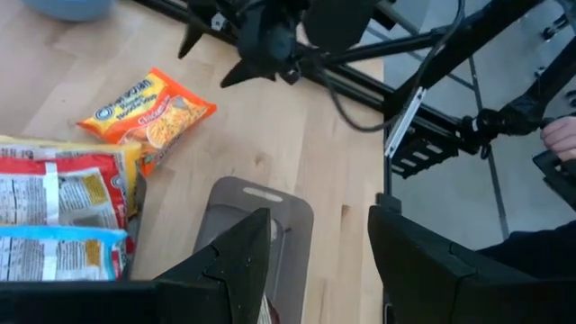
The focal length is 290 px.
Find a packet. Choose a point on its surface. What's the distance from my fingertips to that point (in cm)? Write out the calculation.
Where the fingertips would meet: at (317, 215), depth ≈ 11.0 cm
Packet: at (158, 109), depth ≈ 41.4 cm
Forward = object depth - fingertip depth = 41.4 - 11.0 = 30.4 cm
Right of the fingertips ≈ -19.8 cm
Down from the fingertips ≈ -9.8 cm
Distance = √(forward² + right² + down²) = √(30.4² + (-19.8)² + (-9.8)²) = 37.6 cm
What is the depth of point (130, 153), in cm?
28.4
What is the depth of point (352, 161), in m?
0.57
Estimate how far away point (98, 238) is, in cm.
25.1
